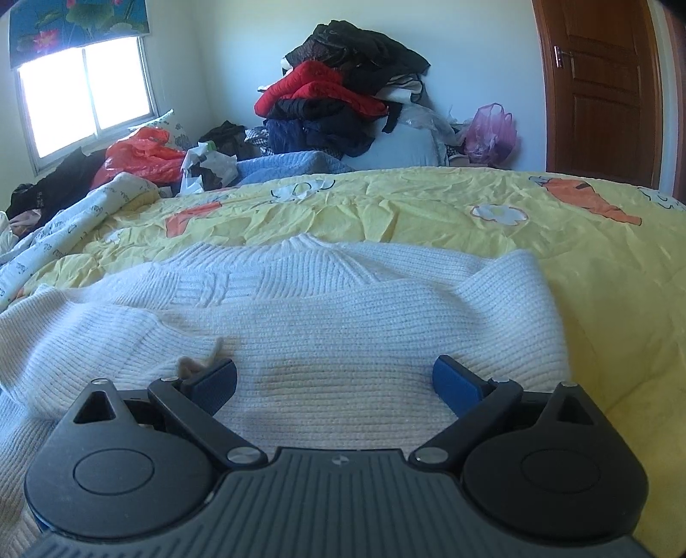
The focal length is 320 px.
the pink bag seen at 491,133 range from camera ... 1467 mm
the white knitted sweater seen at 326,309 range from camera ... 184 mm
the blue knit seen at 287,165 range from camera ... 707 mm
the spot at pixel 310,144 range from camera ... 1386 mm
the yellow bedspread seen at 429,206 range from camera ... 322 mm
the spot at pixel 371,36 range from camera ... 1434 mm
